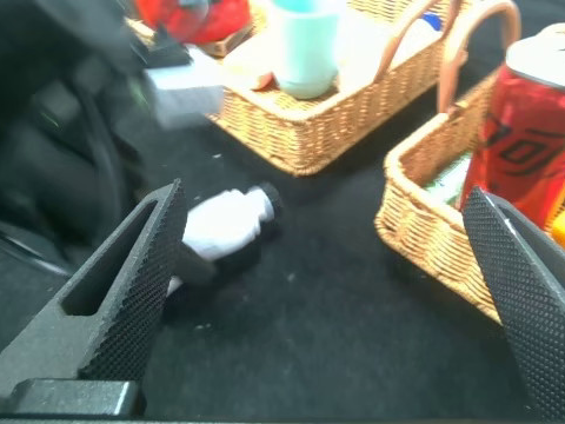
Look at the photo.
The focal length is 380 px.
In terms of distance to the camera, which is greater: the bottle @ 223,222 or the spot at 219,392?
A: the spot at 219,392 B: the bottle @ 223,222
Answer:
B
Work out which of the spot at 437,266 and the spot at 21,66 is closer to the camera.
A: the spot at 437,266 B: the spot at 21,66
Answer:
B
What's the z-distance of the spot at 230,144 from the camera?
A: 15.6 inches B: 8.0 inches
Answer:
A
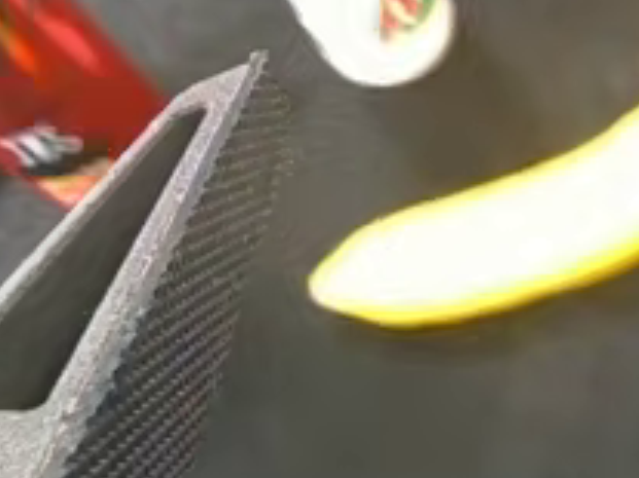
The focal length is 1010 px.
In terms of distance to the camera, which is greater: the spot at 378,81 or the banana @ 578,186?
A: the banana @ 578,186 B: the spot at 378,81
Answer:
B
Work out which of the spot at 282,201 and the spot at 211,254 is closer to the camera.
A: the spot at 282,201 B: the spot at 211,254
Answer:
B
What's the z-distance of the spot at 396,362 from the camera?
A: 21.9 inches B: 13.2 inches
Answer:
B
